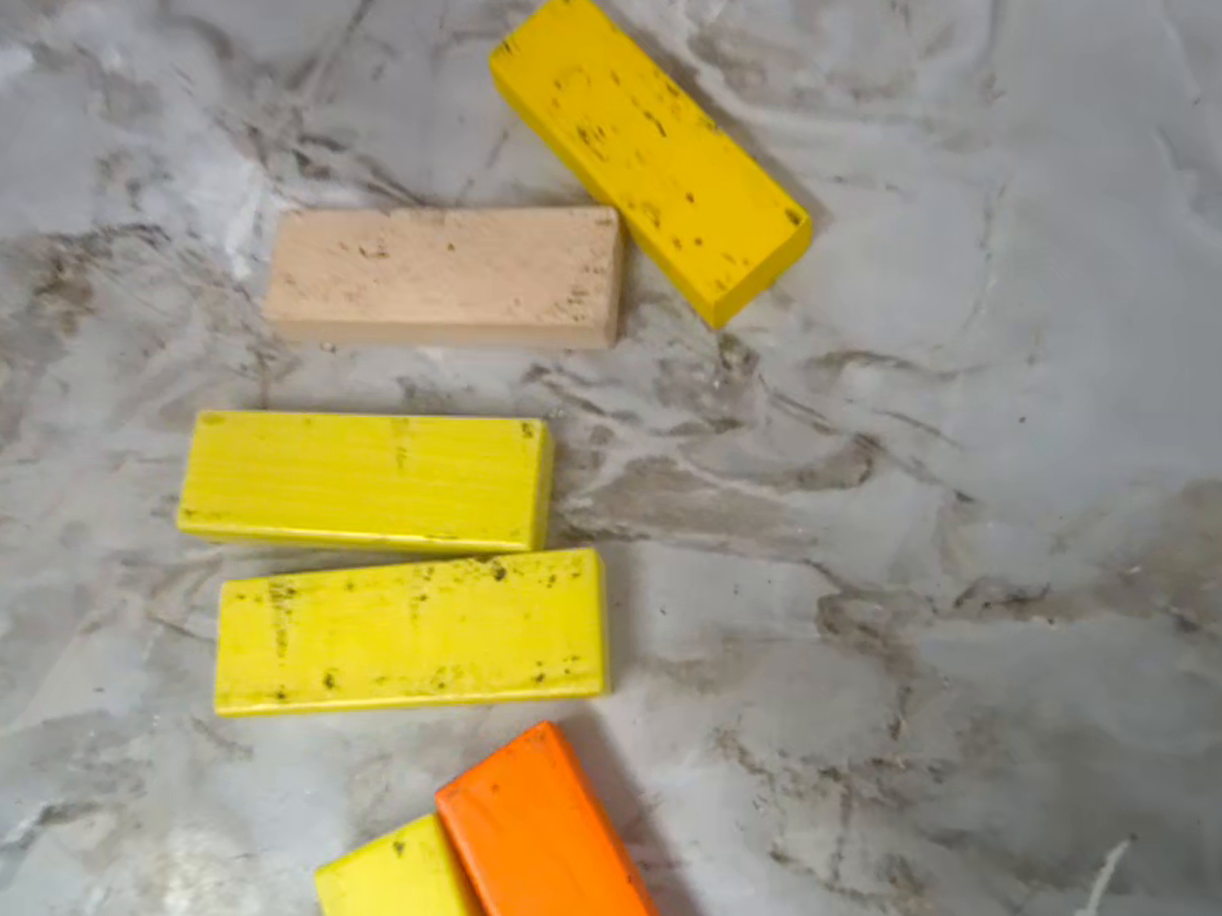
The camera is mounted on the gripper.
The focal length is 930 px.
the pale yellow side block at pixel (470, 630) size along longest axis: 9.0 cm
the pale yellow side block at pixel (470, 630) camera depth: 20.4 cm
the beige block at pixel (405, 273)_width: 3.2 cm
length (the beige block at pixel (405, 273)): 8.9 cm
the beige block at pixel (405, 273) depth value: 23.0 cm
